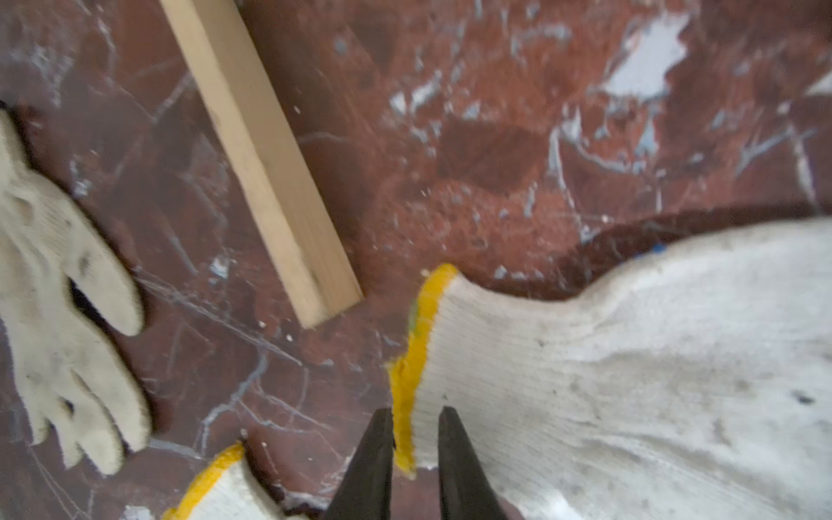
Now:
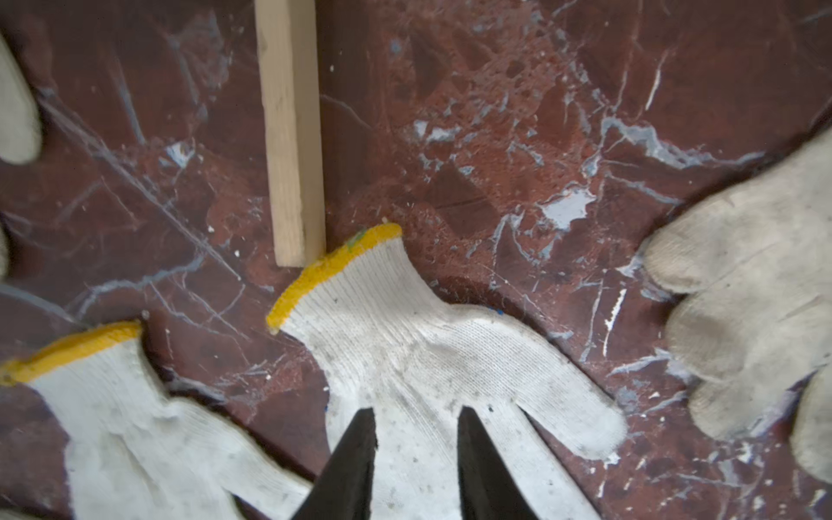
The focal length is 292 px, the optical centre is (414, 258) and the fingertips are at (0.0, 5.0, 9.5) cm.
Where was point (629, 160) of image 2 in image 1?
out of view
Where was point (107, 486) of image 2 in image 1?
out of view
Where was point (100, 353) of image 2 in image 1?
[215, 485]
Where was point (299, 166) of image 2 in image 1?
[284, 211]
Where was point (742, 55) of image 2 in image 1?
out of view
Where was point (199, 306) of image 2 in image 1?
[279, 407]
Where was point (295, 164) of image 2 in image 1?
[279, 210]
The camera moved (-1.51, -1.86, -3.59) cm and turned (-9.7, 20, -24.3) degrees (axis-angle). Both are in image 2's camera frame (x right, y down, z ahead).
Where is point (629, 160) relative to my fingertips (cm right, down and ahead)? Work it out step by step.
Match in image 1: out of view, so can't triangulate
Depth by eye ≈ 12.1 cm
Right of the camera ≈ 8.9 cm
Down from the camera ≈ -3.8 cm
From the fingertips = (right, down, depth) − fingertips = (8.9, -3.8, 12.1) − (0.0, 5.0, 9.5) = (8.9, -8.8, 2.6) cm
Between the fingers? no
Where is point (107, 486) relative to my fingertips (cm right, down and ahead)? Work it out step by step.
Match in image 1: out of view, so can't triangulate
Depth by eye ≈ 16.0 cm
Right of the camera ≈ -16.9 cm
Down from the camera ≈ 11.7 cm
From the fingertips = (right, down, depth) − fingertips = (-16.9, 11.7, 16.0) − (0.0, 5.0, 9.5) = (-16.9, 6.7, 6.5) cm
Between the fingers? no
